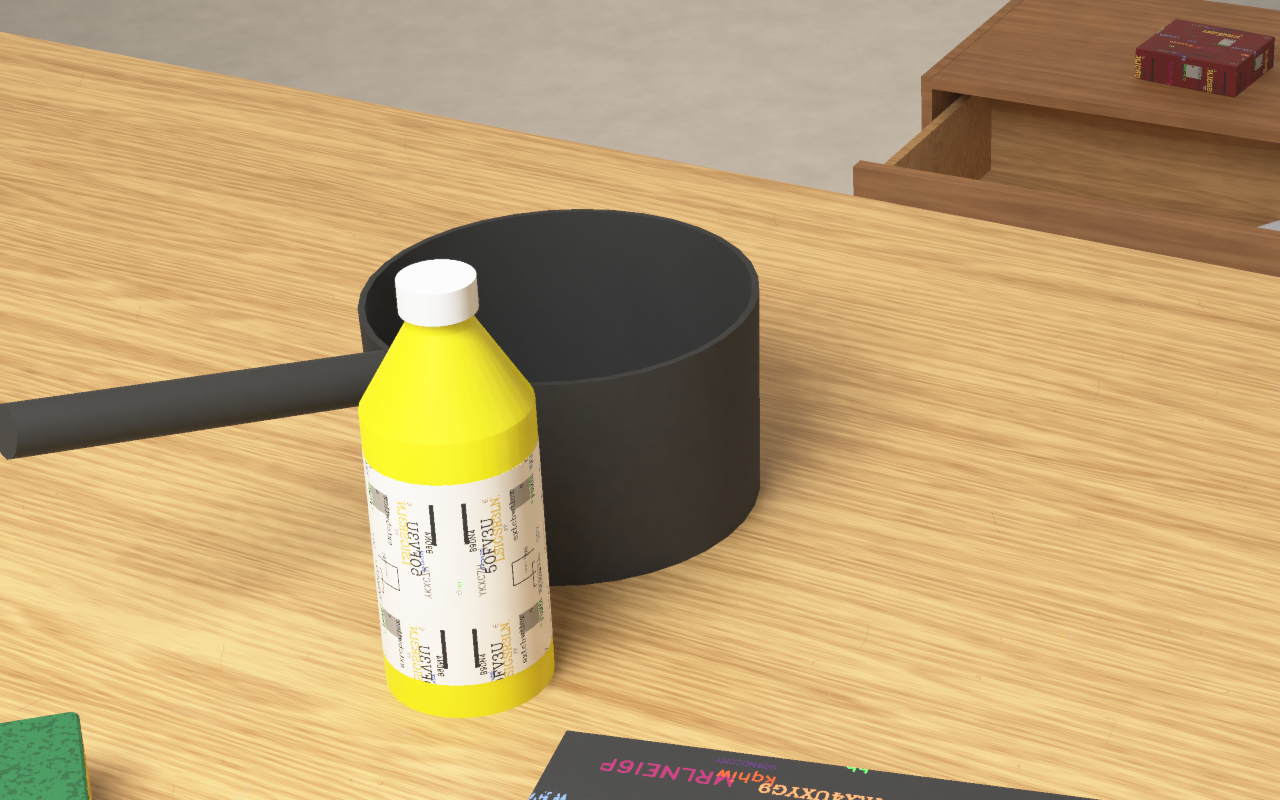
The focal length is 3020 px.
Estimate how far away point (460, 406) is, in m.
1.11
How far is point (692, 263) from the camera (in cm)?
133.3
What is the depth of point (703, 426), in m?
1.24
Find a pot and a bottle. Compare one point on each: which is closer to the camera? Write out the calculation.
Pot: pixel (556, 318), depth: about 137.0 cm
Bottle: pixel (455, 507), depth: about 112.0 cm
Depths: 112.0 < 137.0
Answer: bottle
